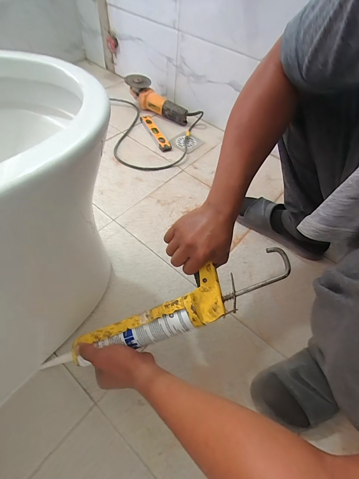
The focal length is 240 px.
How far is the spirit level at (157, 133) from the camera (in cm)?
90.9
